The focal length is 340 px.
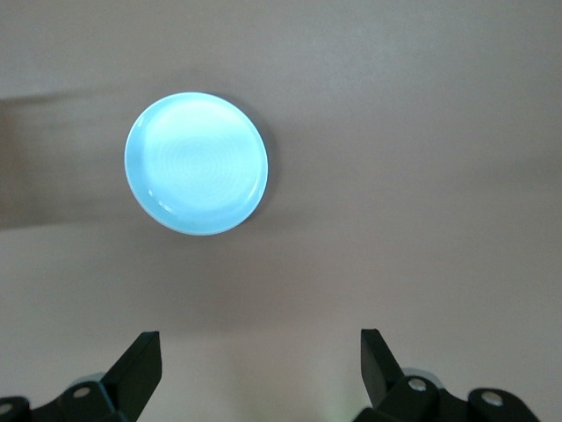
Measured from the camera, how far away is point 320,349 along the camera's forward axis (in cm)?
55.2

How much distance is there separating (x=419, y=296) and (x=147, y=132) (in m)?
0.456

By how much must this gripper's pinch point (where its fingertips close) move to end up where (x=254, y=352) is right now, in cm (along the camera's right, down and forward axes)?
(-3.7, 16.9, 39.1)

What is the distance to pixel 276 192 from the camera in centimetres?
46.8

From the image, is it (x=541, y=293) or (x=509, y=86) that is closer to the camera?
(x=509, y=86)

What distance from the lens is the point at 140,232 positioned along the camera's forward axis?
0.489 metres

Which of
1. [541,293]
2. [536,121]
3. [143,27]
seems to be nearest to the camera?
[143,27]

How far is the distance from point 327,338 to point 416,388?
1.540 ft

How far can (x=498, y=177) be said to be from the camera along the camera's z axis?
45.7 centimetres

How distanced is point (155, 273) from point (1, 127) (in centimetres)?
28.0

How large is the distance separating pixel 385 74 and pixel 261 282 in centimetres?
33.2

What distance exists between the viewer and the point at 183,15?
0.399m

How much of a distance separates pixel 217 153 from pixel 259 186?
71 millimetres

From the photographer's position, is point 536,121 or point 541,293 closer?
point 536,121

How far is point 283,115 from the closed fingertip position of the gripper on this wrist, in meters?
0.327

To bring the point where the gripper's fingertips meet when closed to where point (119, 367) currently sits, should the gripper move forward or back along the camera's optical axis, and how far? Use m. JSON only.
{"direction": "back", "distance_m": 0.045}

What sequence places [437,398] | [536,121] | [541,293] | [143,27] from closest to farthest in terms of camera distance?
1. [437,398]
2. [143,27]
3. [536,121]
4. [541,293]

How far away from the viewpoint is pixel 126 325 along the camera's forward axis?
54.0 centimetres

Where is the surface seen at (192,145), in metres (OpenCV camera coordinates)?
(-0.119, -0.088, 0.446)

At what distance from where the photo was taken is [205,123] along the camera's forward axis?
17.18 inches

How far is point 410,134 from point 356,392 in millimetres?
437

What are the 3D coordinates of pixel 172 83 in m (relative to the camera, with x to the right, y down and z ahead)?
(-0.138, -0.162, 0.423)

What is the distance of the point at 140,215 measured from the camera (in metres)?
0.481

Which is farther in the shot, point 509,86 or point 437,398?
point 509,86

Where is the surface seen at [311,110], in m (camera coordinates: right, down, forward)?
(0.036, -0.130, 0.432)

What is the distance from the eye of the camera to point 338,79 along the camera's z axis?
0.419 metres

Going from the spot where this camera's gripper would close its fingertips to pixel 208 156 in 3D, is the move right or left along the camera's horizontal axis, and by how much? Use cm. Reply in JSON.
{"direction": "left", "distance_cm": 8.8}
